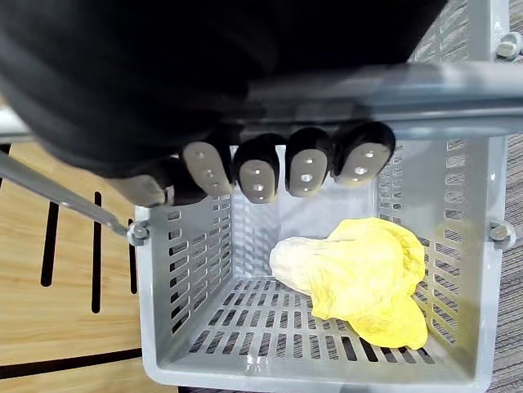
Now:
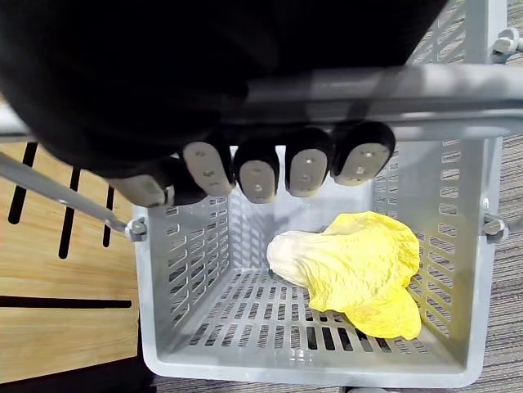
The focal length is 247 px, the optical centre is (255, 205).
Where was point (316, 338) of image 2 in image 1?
[319, 347]
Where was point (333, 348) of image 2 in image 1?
[336, 357]
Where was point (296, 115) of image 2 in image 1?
on the gripper
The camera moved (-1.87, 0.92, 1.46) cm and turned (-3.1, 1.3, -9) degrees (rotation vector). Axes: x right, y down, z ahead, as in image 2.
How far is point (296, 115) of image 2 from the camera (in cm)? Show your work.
Same point in image 1: it moves with the camera, so can't triangulate
Estimated depth ≈ 7.0 cm
